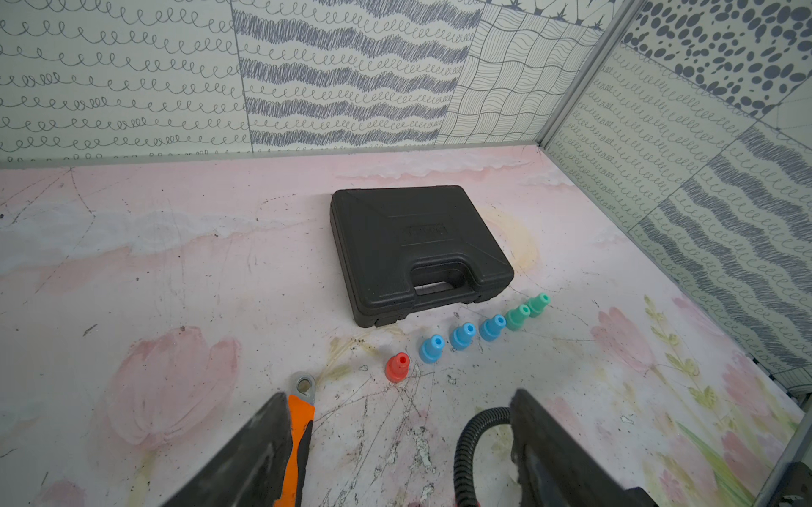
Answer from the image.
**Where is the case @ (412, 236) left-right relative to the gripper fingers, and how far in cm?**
Should be 1.7 centimetres right.

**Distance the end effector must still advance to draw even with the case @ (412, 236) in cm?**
29.6 centimetres ahead.

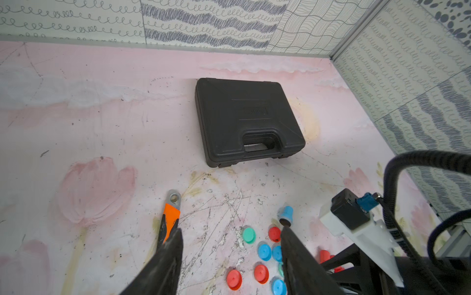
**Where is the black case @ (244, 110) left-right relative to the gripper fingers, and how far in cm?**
Should be 2.7 centimetres right.

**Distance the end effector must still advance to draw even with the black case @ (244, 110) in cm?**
29.7 centimetres ahead.

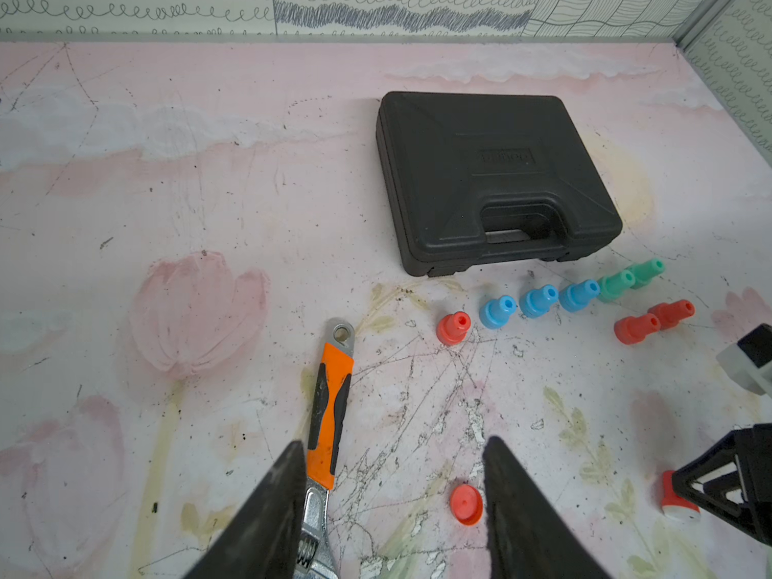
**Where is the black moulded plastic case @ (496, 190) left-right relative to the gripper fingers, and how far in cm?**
Should be 9.9 centimetres right.

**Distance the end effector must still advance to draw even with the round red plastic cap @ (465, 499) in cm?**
10.7 centimetres ahead.

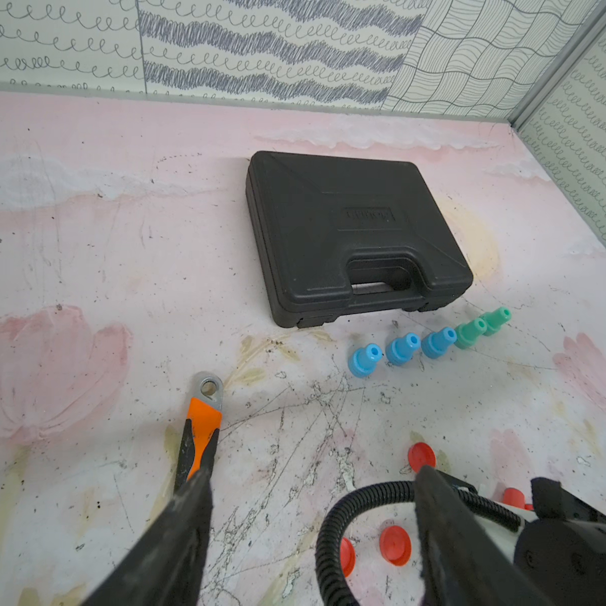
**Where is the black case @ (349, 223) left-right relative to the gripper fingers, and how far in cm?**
Should be 3.8 centimetres right.

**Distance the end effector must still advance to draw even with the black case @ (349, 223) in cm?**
29.6 centimetres ahead.

